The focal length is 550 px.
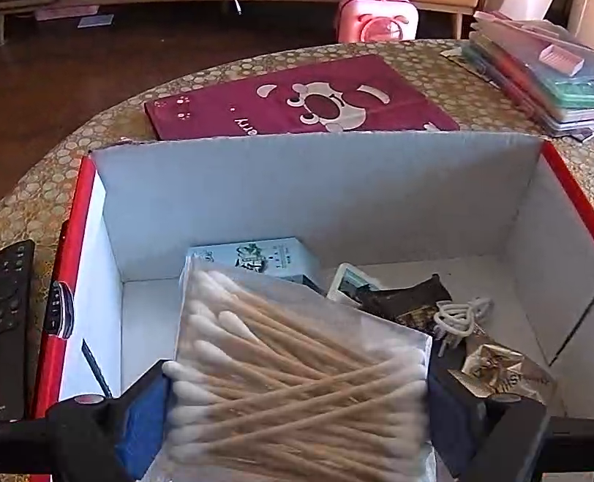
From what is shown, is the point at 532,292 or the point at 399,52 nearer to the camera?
the point at 532,292

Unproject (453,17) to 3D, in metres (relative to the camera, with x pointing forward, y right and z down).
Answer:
(1.663, 0.518, -0.742)

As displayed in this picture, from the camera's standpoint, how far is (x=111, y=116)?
49.9 centimetres

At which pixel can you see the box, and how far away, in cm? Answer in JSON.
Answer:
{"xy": [323, 185], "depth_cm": 32.6}

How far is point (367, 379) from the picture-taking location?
13.5 centimetres

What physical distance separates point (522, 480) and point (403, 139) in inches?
10.15

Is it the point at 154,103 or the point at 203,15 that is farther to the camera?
the point at 203,15

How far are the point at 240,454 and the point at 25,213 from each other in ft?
1.150

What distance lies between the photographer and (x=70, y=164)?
1.466 ft

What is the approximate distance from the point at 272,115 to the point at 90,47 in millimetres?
1436

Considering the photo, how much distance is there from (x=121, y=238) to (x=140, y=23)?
165.8 centimetres

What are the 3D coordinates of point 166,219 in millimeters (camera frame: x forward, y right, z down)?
(325, -79, -13)

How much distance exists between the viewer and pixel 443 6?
1589 millimetres

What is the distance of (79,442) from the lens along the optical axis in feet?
0.277

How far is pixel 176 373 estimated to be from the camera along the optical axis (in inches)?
5.32

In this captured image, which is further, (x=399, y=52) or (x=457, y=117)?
(x=399, y=52)

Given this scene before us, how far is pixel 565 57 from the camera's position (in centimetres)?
53.4

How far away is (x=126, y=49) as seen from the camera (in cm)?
162.9
